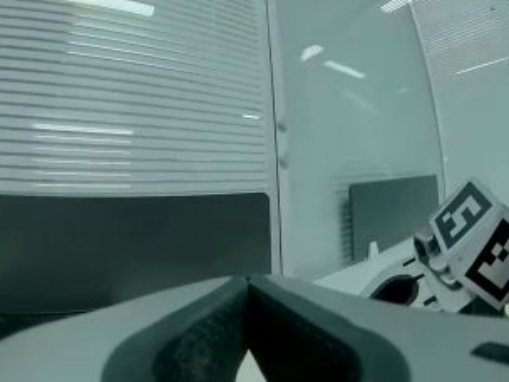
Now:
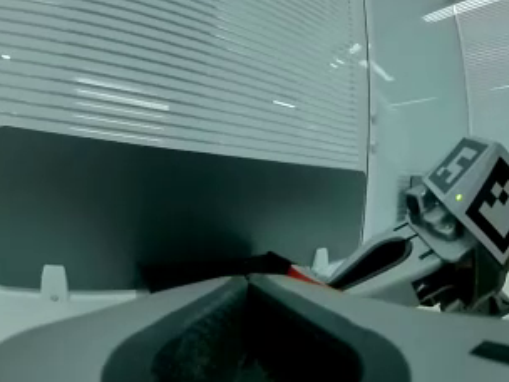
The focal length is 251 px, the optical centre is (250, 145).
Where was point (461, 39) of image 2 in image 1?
[417, 26]
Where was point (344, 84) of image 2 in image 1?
[237, 92]
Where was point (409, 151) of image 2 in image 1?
[351, 159]
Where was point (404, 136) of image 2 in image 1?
[340, 142]
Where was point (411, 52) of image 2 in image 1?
[345, 45]
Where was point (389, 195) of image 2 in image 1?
[323, 216]
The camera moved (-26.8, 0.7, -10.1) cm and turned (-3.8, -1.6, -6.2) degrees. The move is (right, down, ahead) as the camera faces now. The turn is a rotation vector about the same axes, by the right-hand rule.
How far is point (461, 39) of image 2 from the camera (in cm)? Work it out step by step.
In image 1: (417, 26)
Lens distortion: too large to triangulate
Estimated depth ≈ 143.7 cm
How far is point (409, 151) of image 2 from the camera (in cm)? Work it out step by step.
In image 1: (351, 159)
Lens distortion: too large to triangulate
Estimated depth ≈ 87.7 cm
